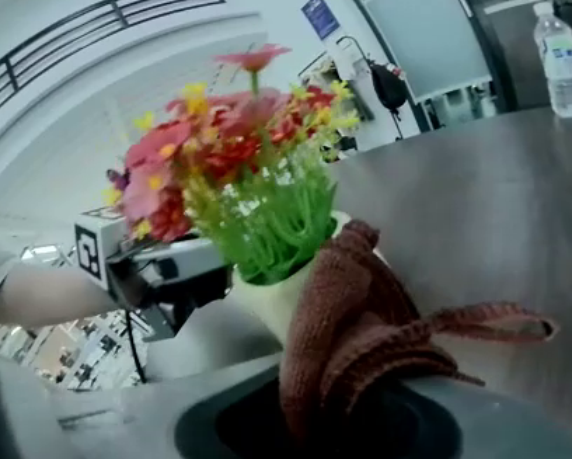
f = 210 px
Depth-wise, the surface at column 233, row 90 or the surface at column 306, row 367: which comes first?
A) the surface at column 233, row 90
B) the surface at column 306, row 367
B
How distant is the surface at column 306, row 367 from the surface at column 384, row 118?
A) 451.3 centimetres
B) 246.7 centimetres
B
Verify: the surface at column 384, row 118 has smaller depth from the camera than the surface at column 288, row 372.
A) No
B) Yes
A
What is the depth separation between the surface at column 320, row 361 and the surface at column 487, row 112, the farther of the two?
A) 316.7 centimetres
B) 207.9 centimetres
C) 136.5 centimetres
D) 89.7 centimetres
C
Can you tell if the surface at column 369, row 354 is more than 10 centimetres away from the camera?
A) Yes
B) No
B
what is distance between the surface at column 369, row 354 and the surface at column 288, row 372
A) 18.7 centimetres
B) 5.7 centimetres
C) 10.3 centimetres
D) 3.2 centimetres
D
